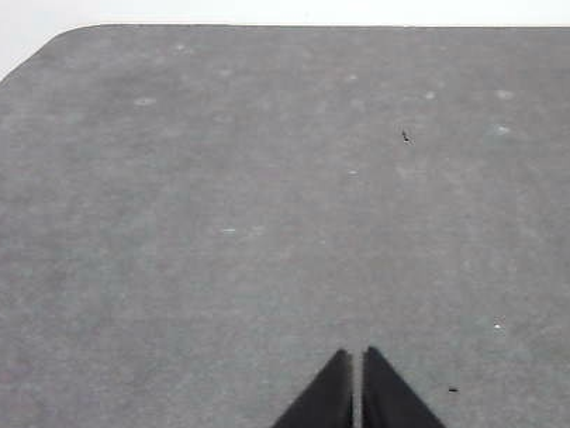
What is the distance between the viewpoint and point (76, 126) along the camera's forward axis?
0.513 metres

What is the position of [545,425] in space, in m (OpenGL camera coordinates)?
(0.104, -0.085, -0.246)

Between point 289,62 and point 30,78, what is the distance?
232mm

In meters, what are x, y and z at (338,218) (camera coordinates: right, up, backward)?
(0.032, -0.003, -0.383)

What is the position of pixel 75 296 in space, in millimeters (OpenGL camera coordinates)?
(-104, -41, -336)

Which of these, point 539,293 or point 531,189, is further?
point 531,189

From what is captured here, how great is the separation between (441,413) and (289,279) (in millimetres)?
112

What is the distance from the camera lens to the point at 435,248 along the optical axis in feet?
1.155

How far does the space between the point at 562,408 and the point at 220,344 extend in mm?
152

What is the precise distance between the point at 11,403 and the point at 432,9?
1.916ft

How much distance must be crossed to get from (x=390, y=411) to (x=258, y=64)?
1.820ft

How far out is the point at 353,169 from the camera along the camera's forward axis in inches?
17.07

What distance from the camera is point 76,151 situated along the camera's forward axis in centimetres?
47.5

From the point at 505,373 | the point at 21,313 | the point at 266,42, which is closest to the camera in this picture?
the point at 505,373

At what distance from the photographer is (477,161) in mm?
436

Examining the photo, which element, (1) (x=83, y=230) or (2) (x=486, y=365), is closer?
(2) (x=486, y=365)

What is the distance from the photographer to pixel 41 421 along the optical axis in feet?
0.885

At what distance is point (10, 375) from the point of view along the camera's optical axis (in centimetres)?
29.3

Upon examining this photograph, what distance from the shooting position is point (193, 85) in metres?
0.578

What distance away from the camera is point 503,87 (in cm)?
54.7

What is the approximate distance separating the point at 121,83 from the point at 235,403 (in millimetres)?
388

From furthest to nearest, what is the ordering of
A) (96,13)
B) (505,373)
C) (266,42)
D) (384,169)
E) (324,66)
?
(96,13)
(266,42)
(324,66)
(384,169)
(505,373)

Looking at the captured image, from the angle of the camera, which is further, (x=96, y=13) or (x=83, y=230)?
(x=96, y=13)
